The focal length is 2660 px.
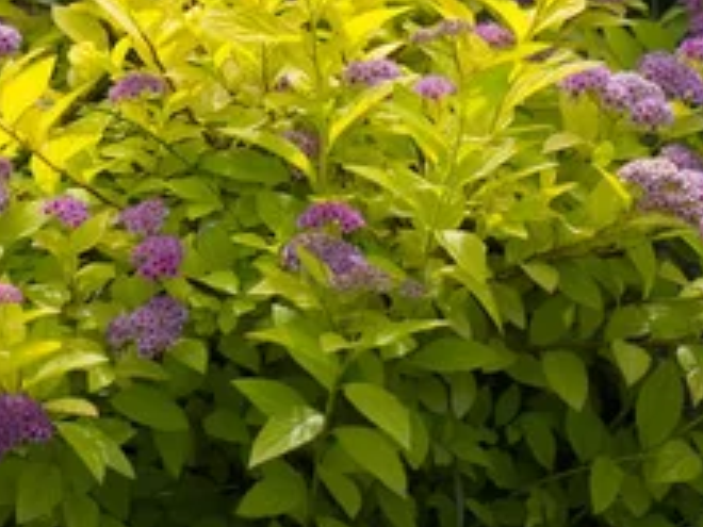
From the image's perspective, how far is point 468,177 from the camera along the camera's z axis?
3203 mm

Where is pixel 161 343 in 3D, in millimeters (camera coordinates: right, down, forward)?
(-228, 96, 3191)

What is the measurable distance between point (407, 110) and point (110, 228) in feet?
1.38

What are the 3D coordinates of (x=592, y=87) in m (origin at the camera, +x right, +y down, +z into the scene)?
(0.30, -0.22, 3.28)

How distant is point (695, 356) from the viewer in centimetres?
336

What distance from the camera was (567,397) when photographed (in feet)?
11.0

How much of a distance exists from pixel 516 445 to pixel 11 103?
0.84 metres

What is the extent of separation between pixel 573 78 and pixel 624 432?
50 centimetres

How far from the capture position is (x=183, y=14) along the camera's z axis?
3.43m

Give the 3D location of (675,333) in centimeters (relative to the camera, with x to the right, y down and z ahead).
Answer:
(41, 9, 340)

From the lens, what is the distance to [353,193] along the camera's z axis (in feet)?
10.9

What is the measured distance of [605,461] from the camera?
3412 mm

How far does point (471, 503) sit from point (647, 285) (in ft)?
1.17

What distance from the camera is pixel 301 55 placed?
3.31 meters

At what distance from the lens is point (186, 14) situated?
3.41 metres

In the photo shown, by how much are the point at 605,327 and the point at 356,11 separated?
520 millimetres

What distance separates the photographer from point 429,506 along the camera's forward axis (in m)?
3.47

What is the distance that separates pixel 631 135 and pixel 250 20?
1.81 feet
